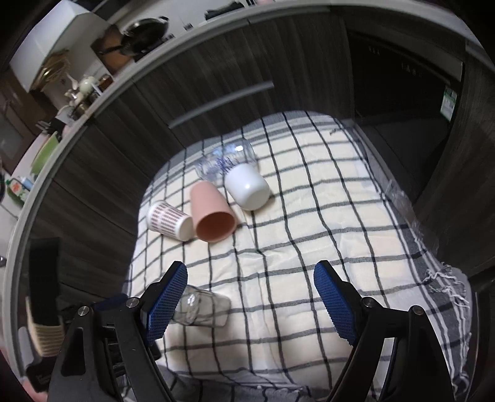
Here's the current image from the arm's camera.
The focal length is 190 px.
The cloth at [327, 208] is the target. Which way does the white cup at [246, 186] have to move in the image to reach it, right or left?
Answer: right
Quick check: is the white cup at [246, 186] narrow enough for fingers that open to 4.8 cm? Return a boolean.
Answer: False
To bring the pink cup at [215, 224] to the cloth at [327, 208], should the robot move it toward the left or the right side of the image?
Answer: right
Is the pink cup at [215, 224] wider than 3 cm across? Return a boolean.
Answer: True
